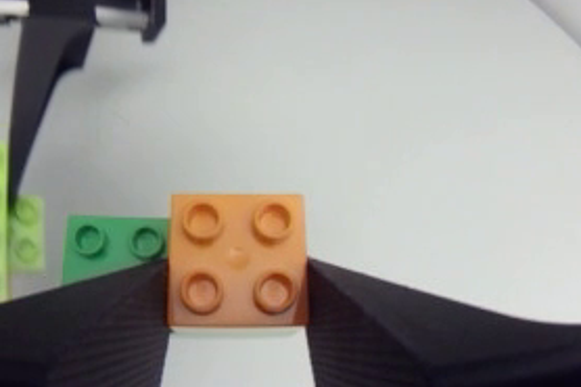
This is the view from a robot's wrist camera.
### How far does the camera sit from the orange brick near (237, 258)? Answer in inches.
4.3 inches

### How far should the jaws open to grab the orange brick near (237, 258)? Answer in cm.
3.2 centimeters

